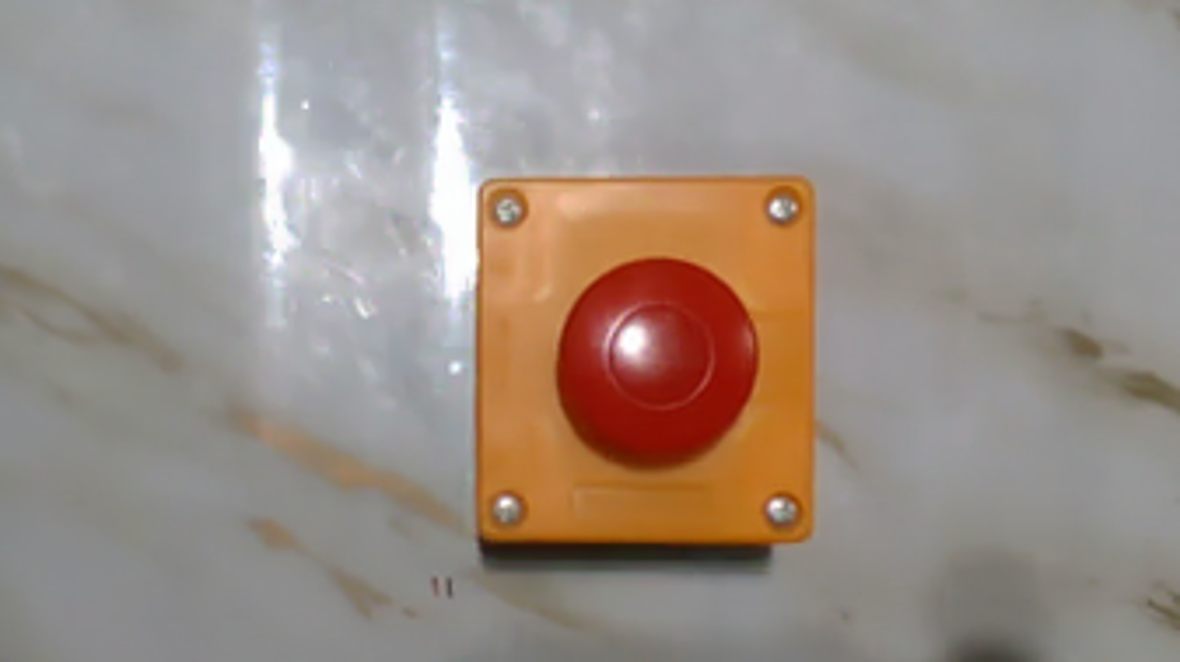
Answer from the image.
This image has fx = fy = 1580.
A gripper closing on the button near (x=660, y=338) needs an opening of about 4cm.
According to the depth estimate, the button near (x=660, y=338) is 32cm from the camera.
